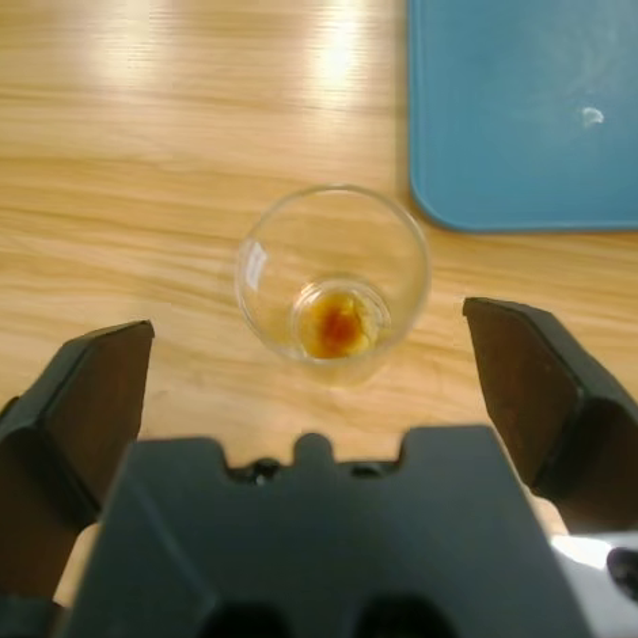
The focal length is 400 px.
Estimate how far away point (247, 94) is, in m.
0.275
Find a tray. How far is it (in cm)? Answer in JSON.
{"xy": [558, 114], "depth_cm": 23.8}
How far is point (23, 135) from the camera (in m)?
0.296
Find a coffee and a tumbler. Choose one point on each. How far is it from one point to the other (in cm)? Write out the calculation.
Coffee: at (337, 319), depth ≈ 23.2 cm
Tumbler: at (334, 284), depth ≈ 23.7 cm
Difference across the image ≈ 2.1 cm
Depth difference = 23.7 - 23.2 = 0.5 cm
Distance = √(difference across the image² + depth difference²) = √(2.1² + 0.5²) = 2.2 cm
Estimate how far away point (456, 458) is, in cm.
5.3
